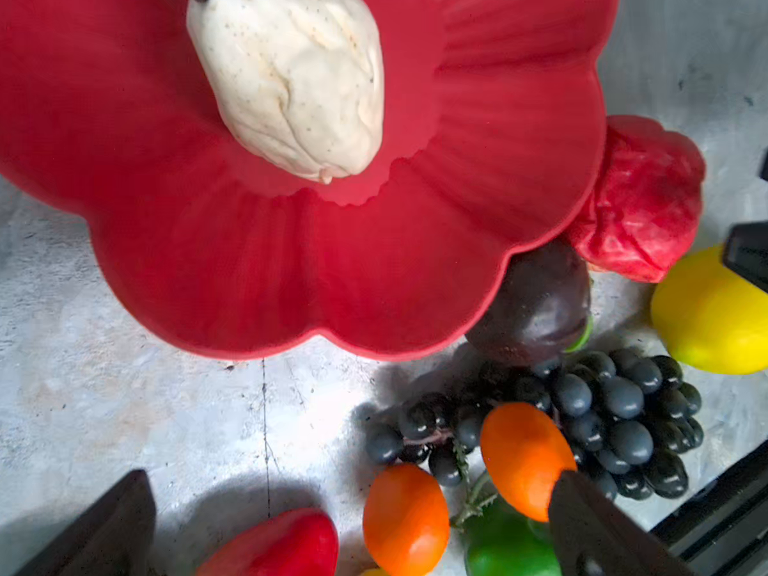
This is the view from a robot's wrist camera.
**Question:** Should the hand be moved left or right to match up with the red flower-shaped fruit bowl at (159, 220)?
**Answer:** left

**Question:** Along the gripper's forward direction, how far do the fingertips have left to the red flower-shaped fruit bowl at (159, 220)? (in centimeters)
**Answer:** 8.4 centimeters

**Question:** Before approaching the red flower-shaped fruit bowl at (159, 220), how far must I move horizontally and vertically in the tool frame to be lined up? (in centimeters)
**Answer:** 6.8 centimeters left and 2.4 centimeters up

